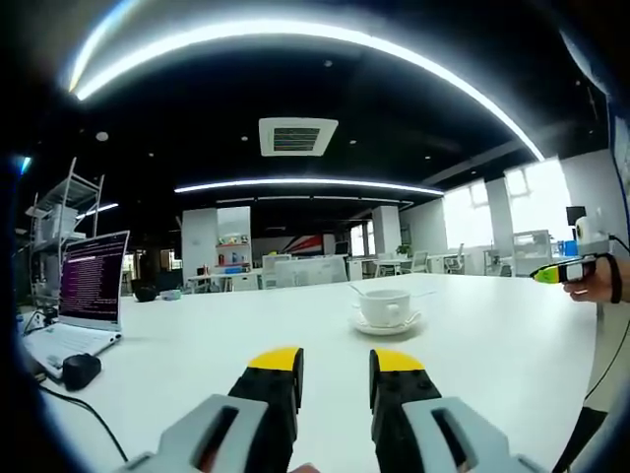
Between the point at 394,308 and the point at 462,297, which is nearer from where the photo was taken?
the point at 394,308

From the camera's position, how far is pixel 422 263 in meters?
3.952

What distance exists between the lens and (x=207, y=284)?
12.033ft

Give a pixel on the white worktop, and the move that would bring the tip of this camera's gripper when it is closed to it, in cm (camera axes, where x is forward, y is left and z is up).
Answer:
[492, 355], offset (7.1, -22.4, -8.6)

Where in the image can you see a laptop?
(87, 293)

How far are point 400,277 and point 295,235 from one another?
14.691 feet

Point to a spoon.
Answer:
(358, 291)

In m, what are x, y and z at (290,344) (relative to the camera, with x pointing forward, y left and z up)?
(0.345, 0.072, -0.160)

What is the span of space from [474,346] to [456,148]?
379.7 centimetres

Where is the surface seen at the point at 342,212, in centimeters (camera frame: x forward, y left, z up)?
(589.6, -32.6, 123.4)

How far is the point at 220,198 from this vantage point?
453.5 centimetres

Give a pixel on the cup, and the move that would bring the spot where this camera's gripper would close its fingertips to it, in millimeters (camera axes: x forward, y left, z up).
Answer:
(384, 306), offset (217, -95, -38)

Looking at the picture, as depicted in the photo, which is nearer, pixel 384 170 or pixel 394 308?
pixel 394 308

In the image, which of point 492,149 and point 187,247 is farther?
point 187,247

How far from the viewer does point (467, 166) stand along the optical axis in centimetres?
335.6

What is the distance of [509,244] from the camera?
3.436 metres

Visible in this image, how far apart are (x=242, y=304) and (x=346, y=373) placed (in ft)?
1.877

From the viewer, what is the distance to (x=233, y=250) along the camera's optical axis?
377.5 centimetres

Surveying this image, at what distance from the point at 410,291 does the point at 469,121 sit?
9.580ft

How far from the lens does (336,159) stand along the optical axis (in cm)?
331.0

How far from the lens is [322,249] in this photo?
556.5 centimetres

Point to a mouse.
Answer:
(80,371)
